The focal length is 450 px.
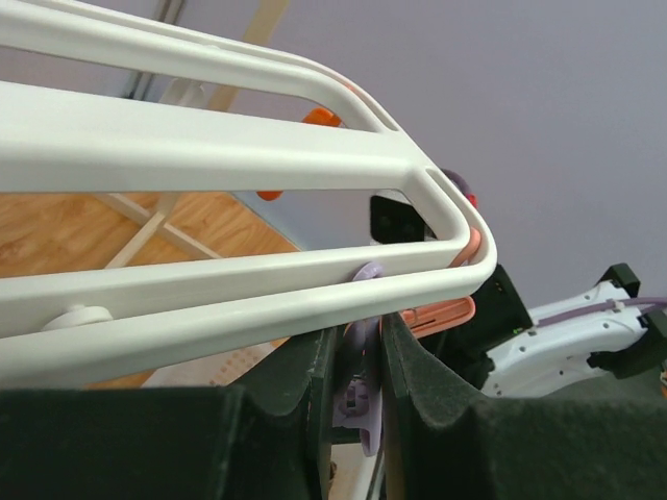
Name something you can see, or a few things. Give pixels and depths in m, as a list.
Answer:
- lilac clip (362,365): 0.128 m

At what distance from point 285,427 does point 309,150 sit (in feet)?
0.351

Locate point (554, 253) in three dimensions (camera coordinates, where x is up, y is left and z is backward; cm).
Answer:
(-0.7, -40.6, -79.7)

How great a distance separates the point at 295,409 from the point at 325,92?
0.167 m

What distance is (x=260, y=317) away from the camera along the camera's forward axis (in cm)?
9.6

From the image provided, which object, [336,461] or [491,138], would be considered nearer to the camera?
[336,461]

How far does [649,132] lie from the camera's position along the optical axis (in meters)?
0.657

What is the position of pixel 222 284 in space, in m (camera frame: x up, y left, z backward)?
(-0.008, 0.024, -0.100)

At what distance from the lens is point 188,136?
0.388 feet

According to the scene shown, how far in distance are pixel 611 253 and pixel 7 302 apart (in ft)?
2.877

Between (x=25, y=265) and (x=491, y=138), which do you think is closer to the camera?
(x=25, y=265)

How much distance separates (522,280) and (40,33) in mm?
843

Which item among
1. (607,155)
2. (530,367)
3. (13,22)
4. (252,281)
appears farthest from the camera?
(607,155)

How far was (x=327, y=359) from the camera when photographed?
98mm

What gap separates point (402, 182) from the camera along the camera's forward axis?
170 millimetres

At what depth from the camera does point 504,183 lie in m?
0.765

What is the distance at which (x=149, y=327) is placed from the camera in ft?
0.278

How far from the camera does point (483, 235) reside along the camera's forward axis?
157 millimetres
